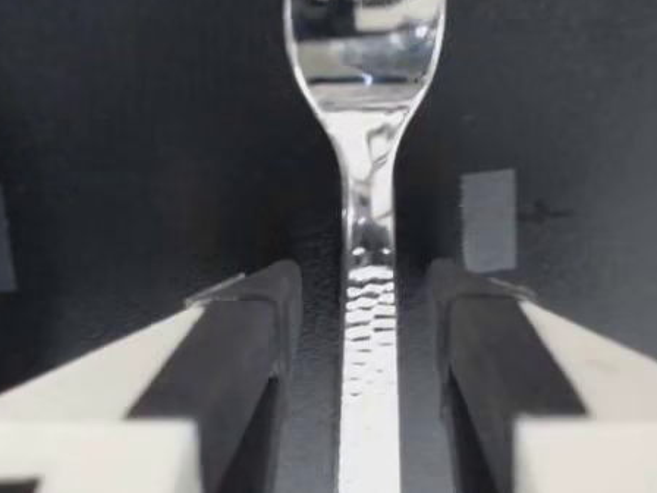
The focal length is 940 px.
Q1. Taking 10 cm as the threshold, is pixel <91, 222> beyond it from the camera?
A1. yes

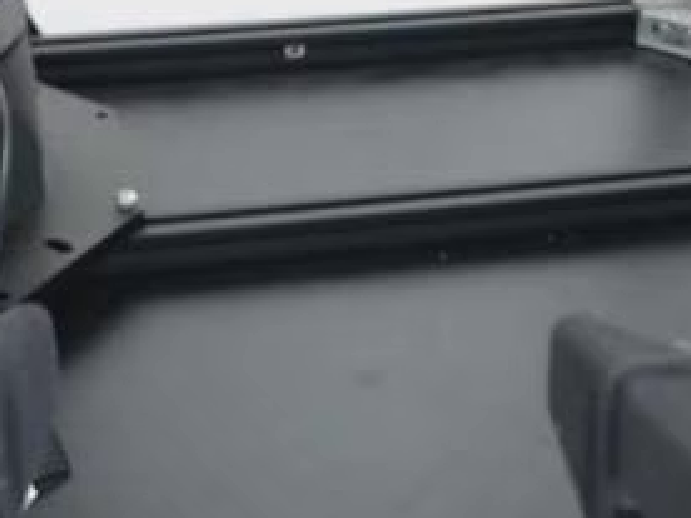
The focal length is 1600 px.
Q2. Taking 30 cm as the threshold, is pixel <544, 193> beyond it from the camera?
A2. yes

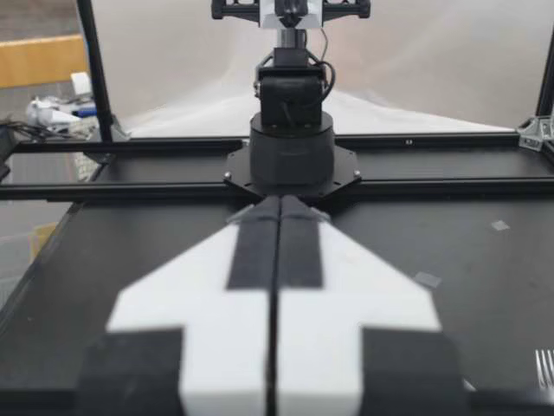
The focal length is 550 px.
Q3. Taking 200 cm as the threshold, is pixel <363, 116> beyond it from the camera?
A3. no

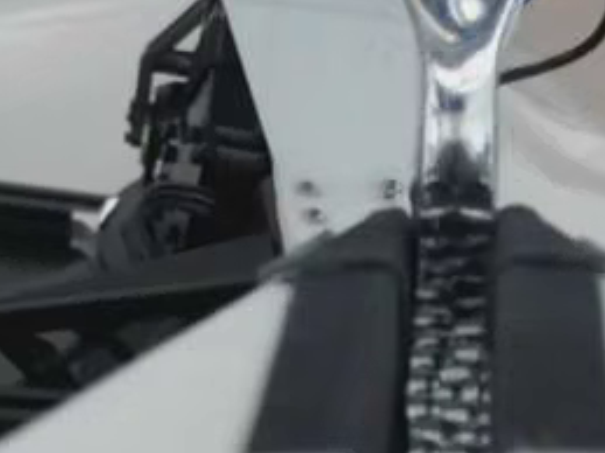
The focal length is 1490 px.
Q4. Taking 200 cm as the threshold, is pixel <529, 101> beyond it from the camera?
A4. no

